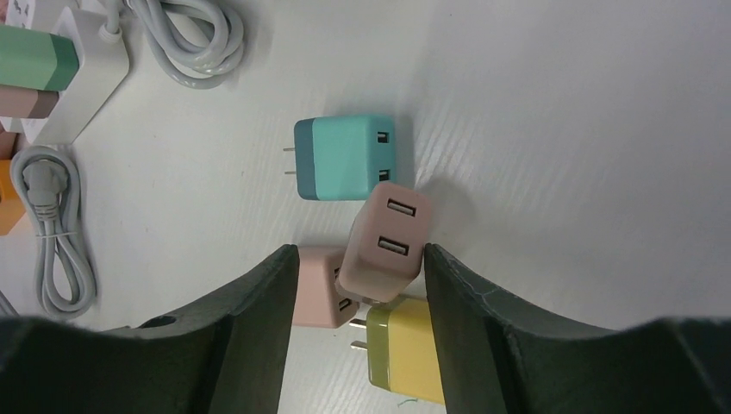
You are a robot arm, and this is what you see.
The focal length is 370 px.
In which horizontal direction in the image should the gripper be moved to line up with the small dusty-pink plastic plug at pixel column 326, row 310?
[a] right
[b] left
Answer: b
How far should the yellow plug at pixel column 399, row 347 move left/right, up/down and forward/back, in the camera's frame, to reach where the small dusty-pink plastic plug at pixel column 326, row 310 is?
[a] left: 1.4 inches / up: 0.4 inches / forward: 0.9 inches
[b] right: 1.4 inches / up: 0.4 inches / forward: 0.9 inches
Answer: a
